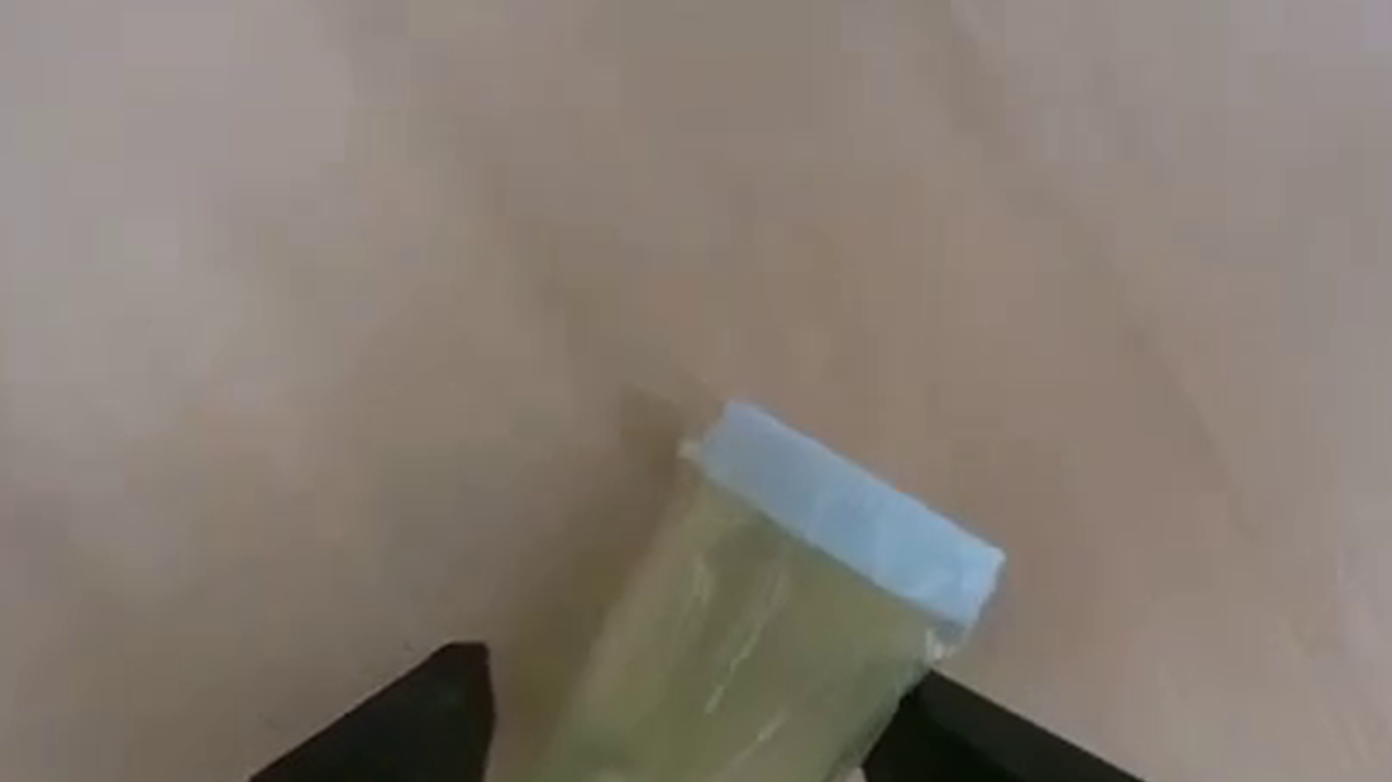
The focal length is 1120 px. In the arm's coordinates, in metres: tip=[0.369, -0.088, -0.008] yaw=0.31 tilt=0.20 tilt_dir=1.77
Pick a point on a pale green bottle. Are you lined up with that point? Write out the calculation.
Pale green bottle: pixel (756, 714)
Where the gripper would land: (678, 711)
Offset right in the picture ~ 0.006 m
Offset up in the picture ~ 0.002 m
Picture right, in the arm's axes = (cos(yaw), sin(yaw)) = (cos(0.31), sin(0.31)) = (0.952, 0.305)
Picture up, in the arm's axes = (-sin(yaw), cos(yaw)) = (-0.305, 0.952)
Move = offset right * picture right + offset up * picture up = 0.006 * (0.952, 0.305) + 0.002 * (-0.305, 0.952) = (0.005, 0.004) m
New position = tip + move = (0.369, -0.088) + (0.005, 0.004) = (0.374, -0.084) m
Length of the move = sqrt(0.005**2 + 0.004**2) = 0.006 m
Lined up (within 0.02 m)? 0.006 < 0.02, so yes
